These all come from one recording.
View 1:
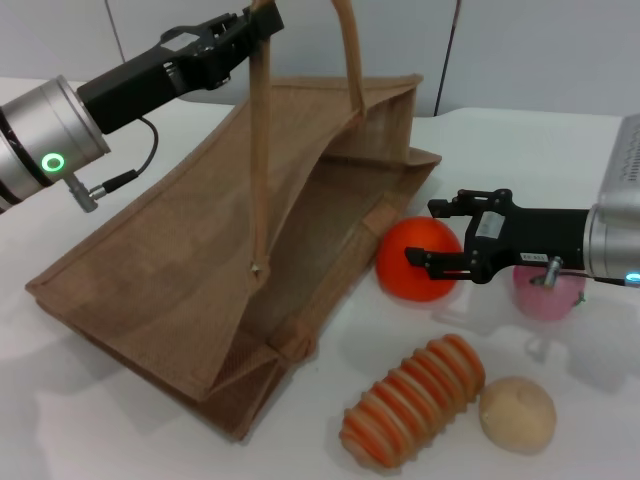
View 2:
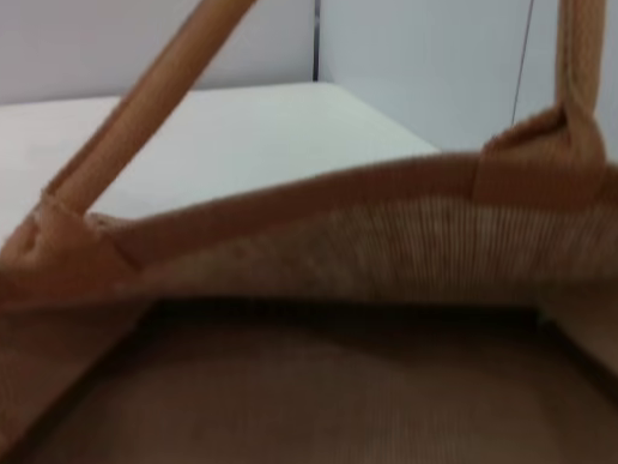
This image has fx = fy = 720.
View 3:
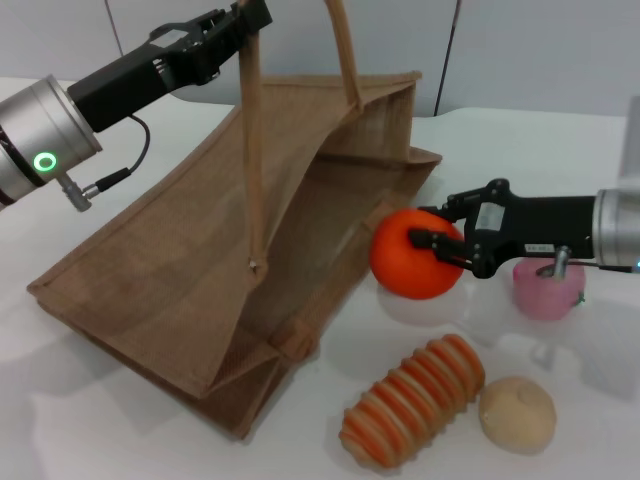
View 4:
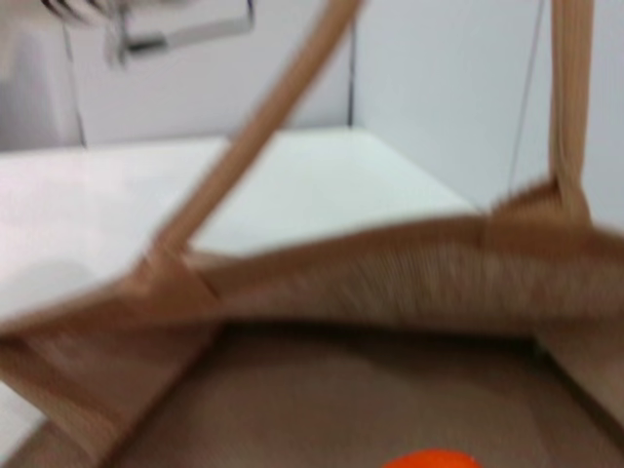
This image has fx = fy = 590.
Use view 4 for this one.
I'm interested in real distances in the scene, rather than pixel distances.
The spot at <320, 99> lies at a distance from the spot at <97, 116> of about 33.0 cm.
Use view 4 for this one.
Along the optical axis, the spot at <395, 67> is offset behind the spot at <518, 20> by 24.5 cm.
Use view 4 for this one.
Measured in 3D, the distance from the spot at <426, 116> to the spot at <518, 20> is 19.9 cm.
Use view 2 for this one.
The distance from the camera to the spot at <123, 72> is 88.2 cm.
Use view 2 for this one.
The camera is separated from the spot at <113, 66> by 87.5 cm.
